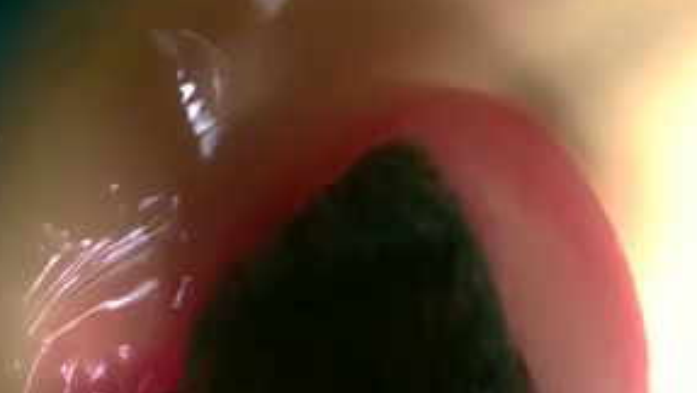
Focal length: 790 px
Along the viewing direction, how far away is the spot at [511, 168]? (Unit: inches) 3.7
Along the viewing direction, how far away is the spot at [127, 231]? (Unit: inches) 3.6
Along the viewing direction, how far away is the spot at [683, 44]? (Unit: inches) 3.5
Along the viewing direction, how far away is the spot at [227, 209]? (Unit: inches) 3.6
